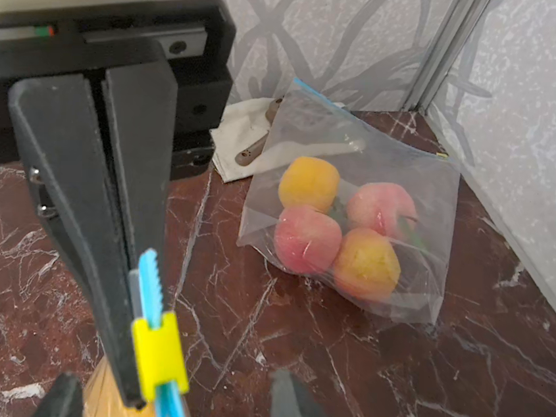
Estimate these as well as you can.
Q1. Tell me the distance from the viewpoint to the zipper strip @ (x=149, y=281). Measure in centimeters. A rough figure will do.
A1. Roughly 11 cm

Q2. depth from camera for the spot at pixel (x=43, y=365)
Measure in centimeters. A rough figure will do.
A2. Roughly 41 cm

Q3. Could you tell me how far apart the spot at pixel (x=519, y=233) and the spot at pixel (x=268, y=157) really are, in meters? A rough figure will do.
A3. Roughly 0.35 m

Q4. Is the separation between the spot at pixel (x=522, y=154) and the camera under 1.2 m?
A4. Yes

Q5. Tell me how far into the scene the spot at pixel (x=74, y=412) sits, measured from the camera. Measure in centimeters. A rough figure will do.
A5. Roughly 8 cm

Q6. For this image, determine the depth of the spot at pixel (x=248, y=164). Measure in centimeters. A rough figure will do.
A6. Roughly 64 cm

